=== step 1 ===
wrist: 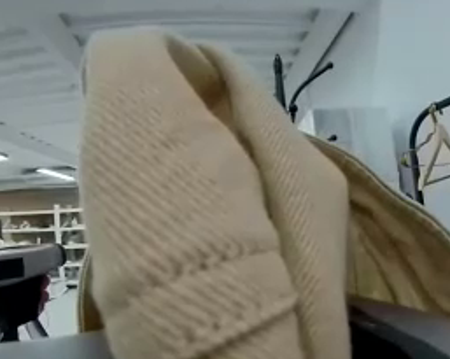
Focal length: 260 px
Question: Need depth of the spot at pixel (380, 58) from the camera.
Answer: 43 inches.

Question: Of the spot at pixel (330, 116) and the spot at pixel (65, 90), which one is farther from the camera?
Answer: The spot at pixel (65, 90).

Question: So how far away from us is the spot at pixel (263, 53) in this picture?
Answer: 85 inches.

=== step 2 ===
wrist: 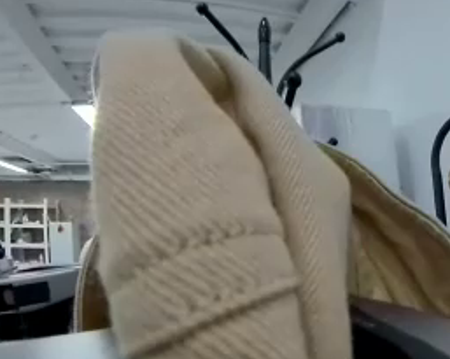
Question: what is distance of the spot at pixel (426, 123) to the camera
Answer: 28 inches.

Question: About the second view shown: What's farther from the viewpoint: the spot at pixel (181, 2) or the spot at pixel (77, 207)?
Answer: The spot at pixel (77, 207).

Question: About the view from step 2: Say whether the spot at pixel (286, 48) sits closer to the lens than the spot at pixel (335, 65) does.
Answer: No.

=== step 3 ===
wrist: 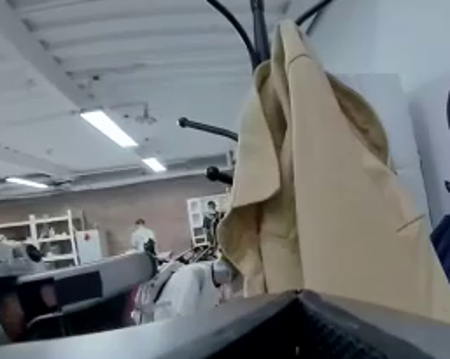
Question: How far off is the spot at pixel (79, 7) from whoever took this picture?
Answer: 57 inches.

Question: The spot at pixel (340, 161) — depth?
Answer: 7 inches.

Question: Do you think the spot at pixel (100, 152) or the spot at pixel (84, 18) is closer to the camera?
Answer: The spot at pixel (84, 18).

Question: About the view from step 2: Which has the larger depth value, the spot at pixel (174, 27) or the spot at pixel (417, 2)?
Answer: The spot at pixel (174, 27).

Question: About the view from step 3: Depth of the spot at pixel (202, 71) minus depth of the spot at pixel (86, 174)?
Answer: -110 inches.

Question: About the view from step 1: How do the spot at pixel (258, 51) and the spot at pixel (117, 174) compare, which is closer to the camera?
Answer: The spot at pixel (117, 174).

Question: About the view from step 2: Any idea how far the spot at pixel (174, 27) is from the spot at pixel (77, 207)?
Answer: 185 inches.

